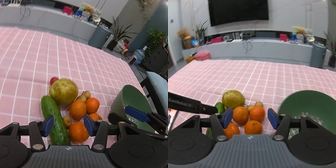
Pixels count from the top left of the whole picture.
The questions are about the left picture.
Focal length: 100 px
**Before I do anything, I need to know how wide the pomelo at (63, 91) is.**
5.8 centimetres

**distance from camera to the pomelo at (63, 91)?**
21.1 centimetres

